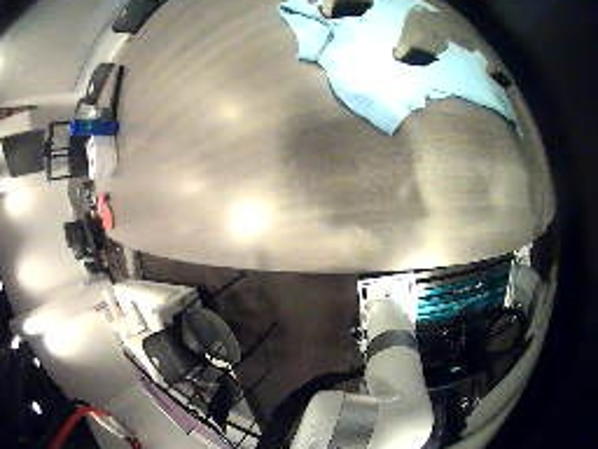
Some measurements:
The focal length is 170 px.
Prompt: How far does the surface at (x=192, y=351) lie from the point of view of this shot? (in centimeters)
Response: 97.3 centimeters

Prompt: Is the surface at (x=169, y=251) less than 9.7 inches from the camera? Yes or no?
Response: no

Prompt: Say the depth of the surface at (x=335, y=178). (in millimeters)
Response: 284 millimeters

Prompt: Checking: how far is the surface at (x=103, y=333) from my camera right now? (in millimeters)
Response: 1679 millimeters

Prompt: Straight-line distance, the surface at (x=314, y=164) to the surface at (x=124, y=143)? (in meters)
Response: 0.736 meters

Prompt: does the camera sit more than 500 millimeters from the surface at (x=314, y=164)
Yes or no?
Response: no

